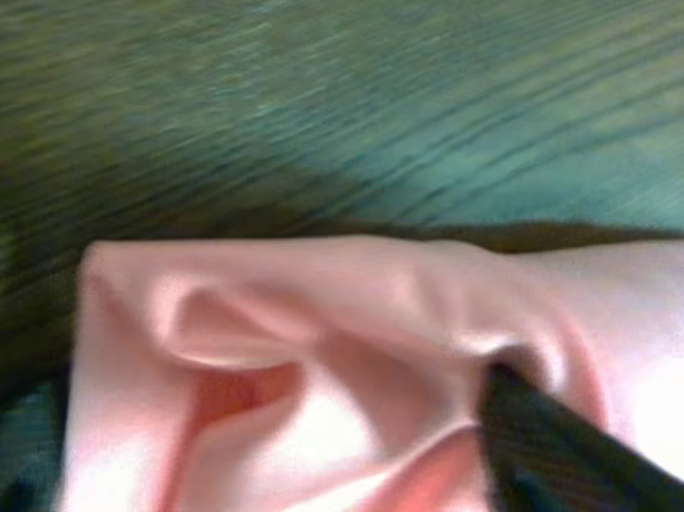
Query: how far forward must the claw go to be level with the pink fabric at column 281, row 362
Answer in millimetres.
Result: 8 millimetres.
